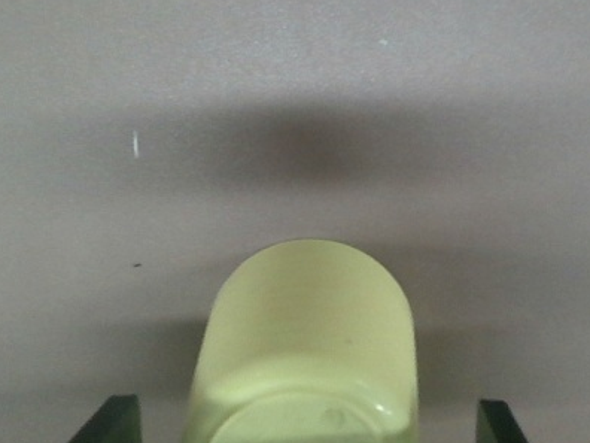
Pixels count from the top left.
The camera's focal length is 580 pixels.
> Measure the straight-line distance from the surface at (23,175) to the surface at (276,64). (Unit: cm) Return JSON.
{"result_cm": 9.7}
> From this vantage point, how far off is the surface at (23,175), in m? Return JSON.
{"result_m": 0.212}
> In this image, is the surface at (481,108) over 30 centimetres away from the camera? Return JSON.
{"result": false}
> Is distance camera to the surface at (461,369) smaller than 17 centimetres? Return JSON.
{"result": false}
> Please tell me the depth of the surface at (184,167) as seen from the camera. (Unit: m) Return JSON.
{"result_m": 0.207}
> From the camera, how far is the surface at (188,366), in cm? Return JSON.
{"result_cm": 22.2}
